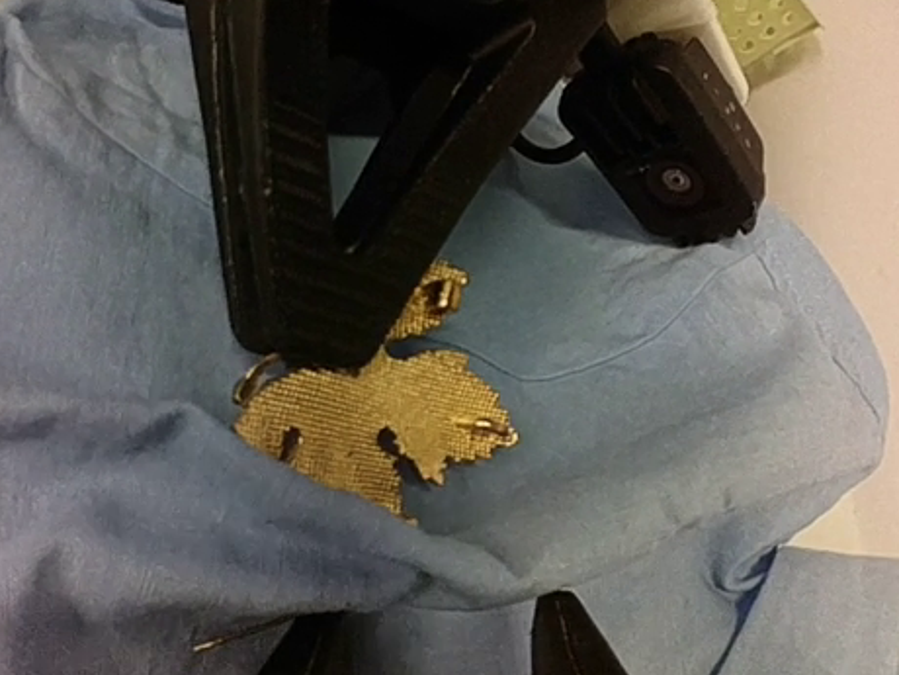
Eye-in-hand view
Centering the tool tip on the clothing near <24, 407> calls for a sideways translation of 0.056m left.
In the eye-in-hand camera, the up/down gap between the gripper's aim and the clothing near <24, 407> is 0.039m up.
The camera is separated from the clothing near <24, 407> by 0.078m.
